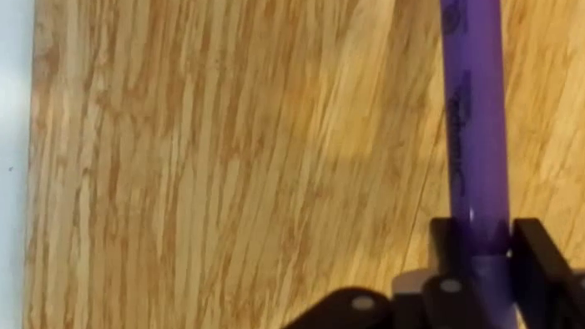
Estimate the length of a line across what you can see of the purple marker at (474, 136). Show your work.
Physical size ≈ 1.6 cm
Endpoints: (448, 137), (505, 135)
Size in the image = √((505 - 448)² + (137 - 135)²) = 57 px
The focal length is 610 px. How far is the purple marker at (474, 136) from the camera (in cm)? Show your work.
Depth = focal length × physical size / size in the image = 610 × 1.6 / 57 = 17.1 cm
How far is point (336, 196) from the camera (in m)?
0.237
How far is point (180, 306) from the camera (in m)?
0.238
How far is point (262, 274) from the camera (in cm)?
24.1
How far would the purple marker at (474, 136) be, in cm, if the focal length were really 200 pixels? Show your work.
Depth = focal length × physical size / size in the image = 200 × 1.6 / 57 = 5.6 cm
